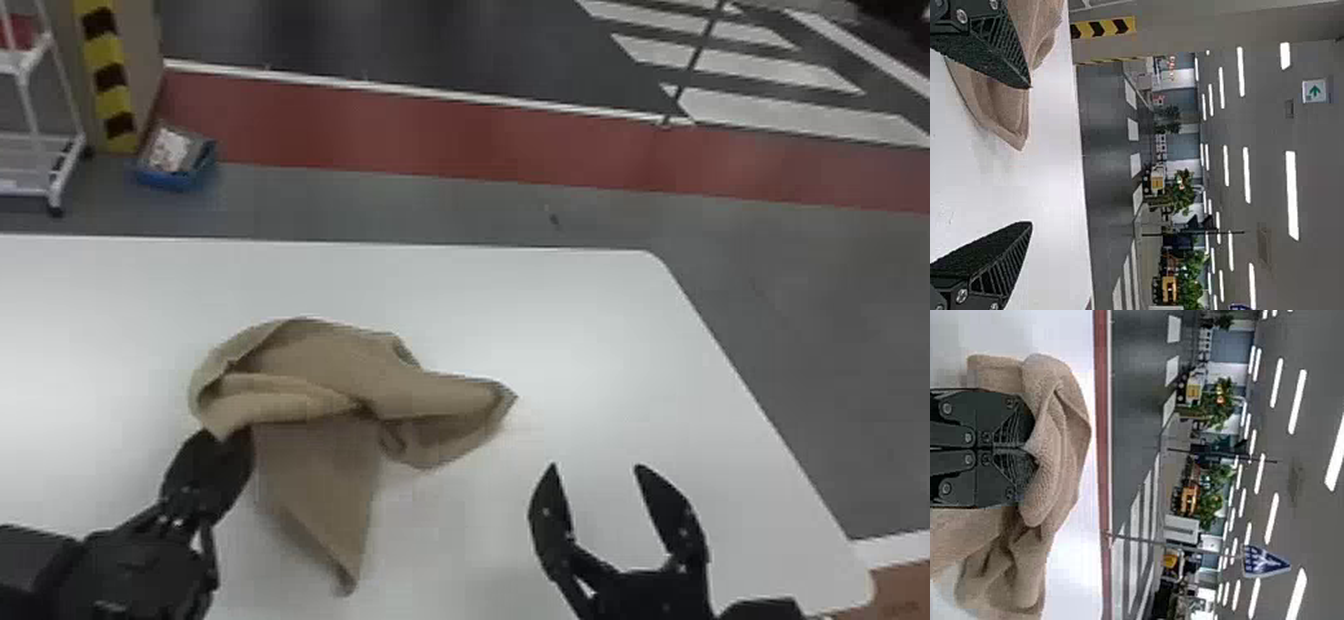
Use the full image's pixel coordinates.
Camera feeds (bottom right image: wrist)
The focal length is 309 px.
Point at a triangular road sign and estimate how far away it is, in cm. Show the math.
Location: (1260, 561)
Edges: (1243, 561), (1285, 561)
Size in pixels = 1285 − 1243 = 42 px
Actual size ≈ 45.9 cm
Depth = focal length × actual size / size in pixels = 309 × 45.9 / 42 = 337.7 cm
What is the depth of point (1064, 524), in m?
0.555
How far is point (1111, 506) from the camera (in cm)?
375.8
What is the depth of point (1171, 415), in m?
8.048
